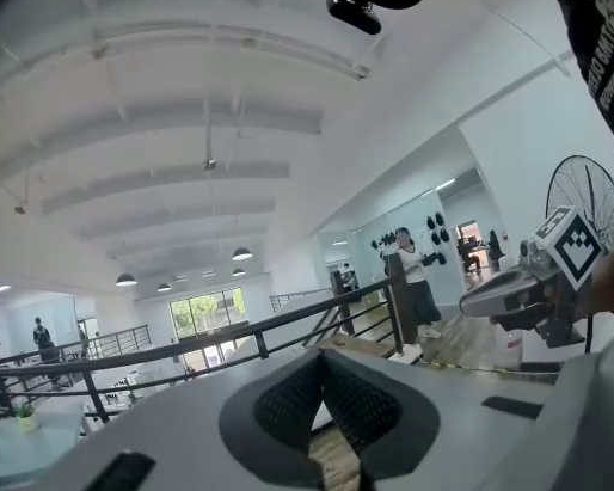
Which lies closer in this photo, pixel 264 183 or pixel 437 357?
pixel 437 357

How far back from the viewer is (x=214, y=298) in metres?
6.436

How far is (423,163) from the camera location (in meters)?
1.961

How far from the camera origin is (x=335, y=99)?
2412mm

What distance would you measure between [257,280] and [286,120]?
5800mm

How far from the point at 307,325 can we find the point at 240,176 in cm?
327.0

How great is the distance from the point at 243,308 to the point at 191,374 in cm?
620.6

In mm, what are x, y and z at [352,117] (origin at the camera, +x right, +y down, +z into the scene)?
(615, -1805, 2217)

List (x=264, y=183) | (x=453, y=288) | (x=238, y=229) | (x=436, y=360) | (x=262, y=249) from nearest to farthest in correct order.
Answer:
(x=436, y=360) < (x=453, y=288) < (x=264, y=183) < (x=238, y=229) < (x=262, y=249)

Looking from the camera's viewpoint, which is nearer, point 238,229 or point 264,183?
point 264,183

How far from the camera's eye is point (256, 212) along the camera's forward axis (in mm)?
5205

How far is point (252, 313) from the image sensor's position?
662.8cm

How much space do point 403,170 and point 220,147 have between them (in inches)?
117.25

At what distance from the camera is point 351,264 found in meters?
4.940

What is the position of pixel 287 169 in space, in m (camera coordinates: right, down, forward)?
(-0.475, -1.818, 4.142)

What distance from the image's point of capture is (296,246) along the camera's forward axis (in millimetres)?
4878

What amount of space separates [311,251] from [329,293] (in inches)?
54.58

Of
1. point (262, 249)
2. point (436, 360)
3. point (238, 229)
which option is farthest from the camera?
point (262, 249)

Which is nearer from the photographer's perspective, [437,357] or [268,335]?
[437,357]

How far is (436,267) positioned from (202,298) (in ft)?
24.894

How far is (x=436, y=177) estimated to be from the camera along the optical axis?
8.485ft

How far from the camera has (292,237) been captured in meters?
4.657

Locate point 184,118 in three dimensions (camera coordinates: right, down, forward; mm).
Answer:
(-1640, -1713, 1924)
